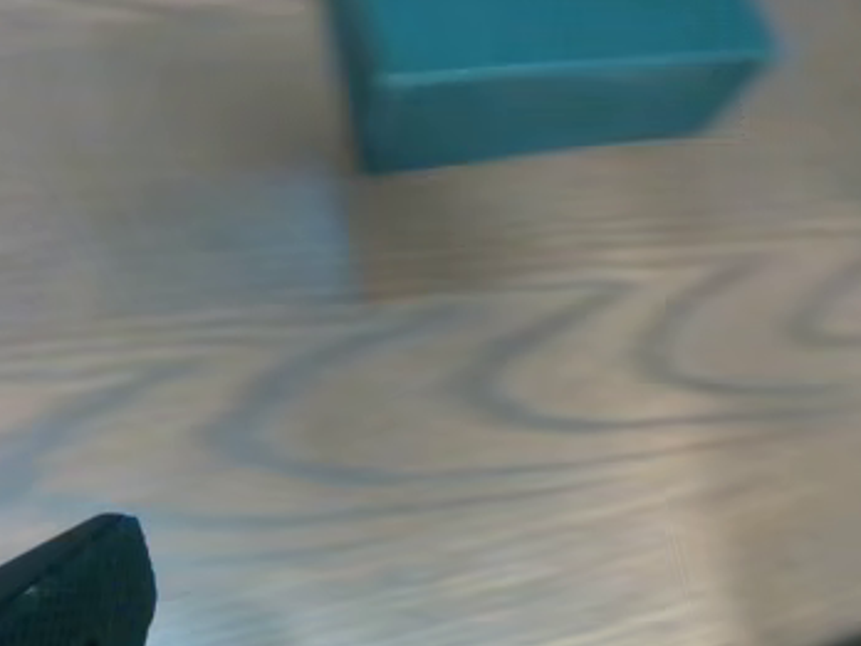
Test item: indicate whether the blue Eclipse box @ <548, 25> is located left or right of the gripper.
Right, judging by the image.

Along the gripper's forward direction, how far do the fingertips have left to the blue Eclipse box (centimeters)?
The blue Eclipse box is 30.1 cm ahead.

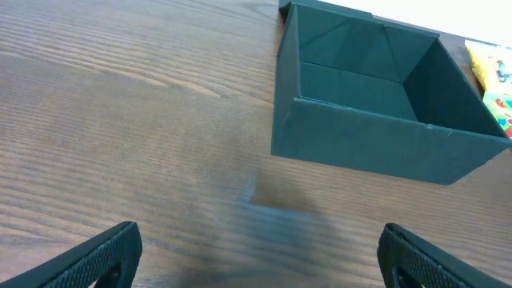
Test item: indicate whether the box @ <394, 128> is located left or right of the gripper.
Right, judging by the image.

Along the gripper's forward direction, how far do the fingertips have left to the box @ <394, 128> (centimeters)?
The box @ <394, 128> is 13.5 cm ahead.

